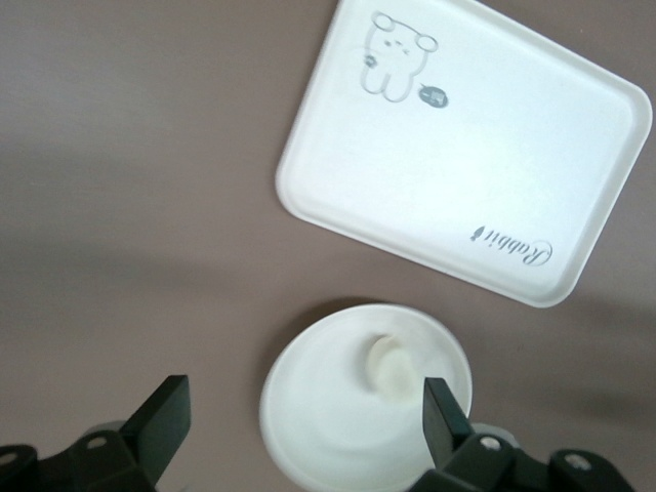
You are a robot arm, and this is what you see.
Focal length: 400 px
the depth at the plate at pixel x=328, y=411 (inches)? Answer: 15.0 inches
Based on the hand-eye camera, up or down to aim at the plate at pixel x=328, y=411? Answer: down
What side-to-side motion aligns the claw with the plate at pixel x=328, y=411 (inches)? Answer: 0.3 inches right
